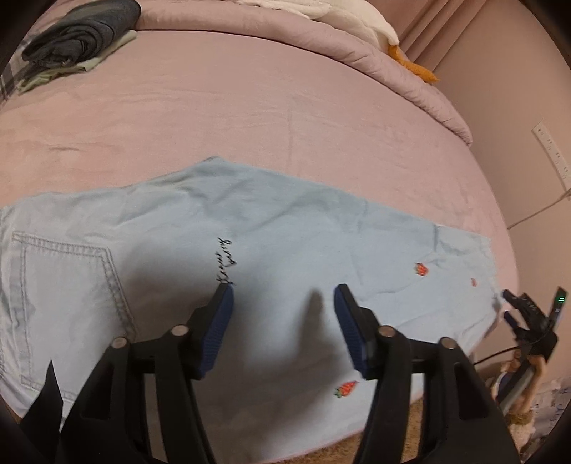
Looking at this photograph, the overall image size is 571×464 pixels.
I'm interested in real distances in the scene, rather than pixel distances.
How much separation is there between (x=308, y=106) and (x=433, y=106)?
23.97 inches

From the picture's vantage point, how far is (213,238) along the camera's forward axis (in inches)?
5.54

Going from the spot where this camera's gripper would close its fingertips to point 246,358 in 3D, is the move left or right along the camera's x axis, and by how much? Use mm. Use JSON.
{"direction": "left", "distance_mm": 24}

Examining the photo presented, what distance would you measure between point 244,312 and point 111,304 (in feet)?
0.271

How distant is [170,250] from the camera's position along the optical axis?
0.125 meters

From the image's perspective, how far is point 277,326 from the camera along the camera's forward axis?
0.432 feet

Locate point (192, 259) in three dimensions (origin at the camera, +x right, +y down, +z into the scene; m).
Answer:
(-0.059, 0.016, 0.129)

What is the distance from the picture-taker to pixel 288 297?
14.3 centimetres

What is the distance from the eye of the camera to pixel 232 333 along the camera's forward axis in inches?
4.69

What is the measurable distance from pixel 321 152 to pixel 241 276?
0.522 feet

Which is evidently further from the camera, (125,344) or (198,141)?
(198,141)

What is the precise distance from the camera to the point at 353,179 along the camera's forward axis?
22.3cm

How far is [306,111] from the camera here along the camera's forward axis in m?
0.254

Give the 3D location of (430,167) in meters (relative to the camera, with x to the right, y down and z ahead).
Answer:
(0.270, -0.124, 0.335)

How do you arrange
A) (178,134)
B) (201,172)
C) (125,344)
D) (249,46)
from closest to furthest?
1. (125,344)
2. (201,172)
3. (178,134)
4. (249,46)

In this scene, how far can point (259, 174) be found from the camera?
0.557 feet

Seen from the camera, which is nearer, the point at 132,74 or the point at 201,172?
the point at 201,172

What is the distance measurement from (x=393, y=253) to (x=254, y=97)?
239 mm

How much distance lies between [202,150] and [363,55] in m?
0.547

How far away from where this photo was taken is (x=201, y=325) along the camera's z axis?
78 millimetres

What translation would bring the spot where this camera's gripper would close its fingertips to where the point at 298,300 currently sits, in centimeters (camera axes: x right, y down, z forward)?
(0.9, 1.1, 1.4)

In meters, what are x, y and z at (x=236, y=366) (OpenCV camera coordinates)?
(-0.030, 0.079, 0.111)

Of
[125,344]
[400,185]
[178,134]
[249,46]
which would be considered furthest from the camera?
[249,46]

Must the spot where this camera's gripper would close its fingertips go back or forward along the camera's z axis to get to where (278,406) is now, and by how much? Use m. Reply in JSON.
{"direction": "back", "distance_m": 0.023}

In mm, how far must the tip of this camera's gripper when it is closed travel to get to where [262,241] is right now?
41

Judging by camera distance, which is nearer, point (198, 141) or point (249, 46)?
point (198, 141)

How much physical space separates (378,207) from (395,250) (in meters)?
0.049
